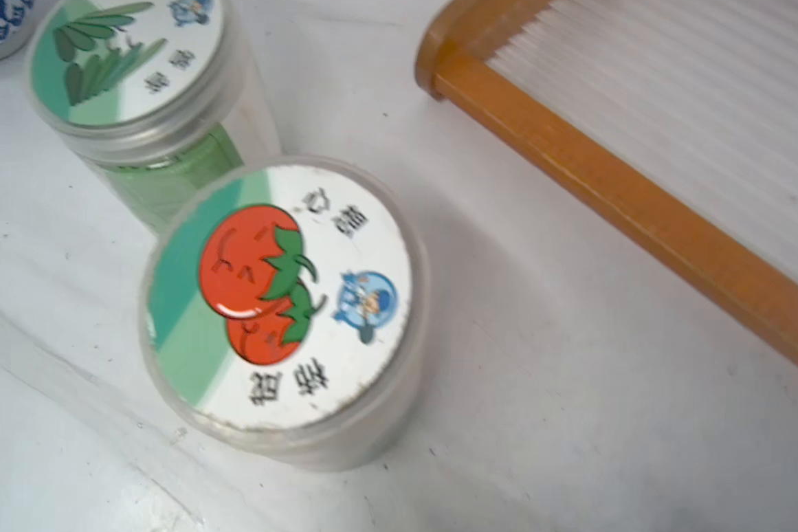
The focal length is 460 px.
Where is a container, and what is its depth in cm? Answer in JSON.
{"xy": [287, 295], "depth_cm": 12.5}
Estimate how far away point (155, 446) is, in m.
0.205
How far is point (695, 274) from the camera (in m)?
0.182
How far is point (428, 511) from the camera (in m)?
0.181
